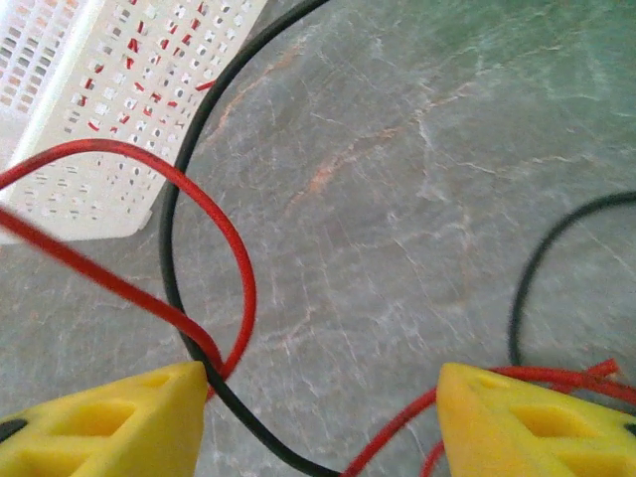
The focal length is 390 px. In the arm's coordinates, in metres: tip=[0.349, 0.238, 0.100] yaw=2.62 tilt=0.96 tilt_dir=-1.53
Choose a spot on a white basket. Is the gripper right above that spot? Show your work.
White basket: at (93, 69)
Going straight down, the gripper lands at: (445, 373)
Error right in the image ≈ -0.140 m
Error up in the image ≈ 0.153 m
Image right, in the arm's axes = (cos(yaw), sin(yaw)) = (cos(2.62), sin(2.62)) = (-0.867, 0.498)
Image up, in the arm's axes = (-sin(yaw), cos(yaw)) = (-0.498, -0.867)
Move = error right × image right + error up × image up = -0.140 × (-0.867, 0.498) + 0.153 × (-0.498, -0.867) = (0.045, -0.202) m
Target = tip + move = (0.349, 0.238) + (0.045, -0.202) = (0.394, 0.036) m
Length of the move = √(0.045² + (-0.202)²) = 0.207 m
Lined up (within 0.02 m)? 0.207 ≥ 0.02, so no
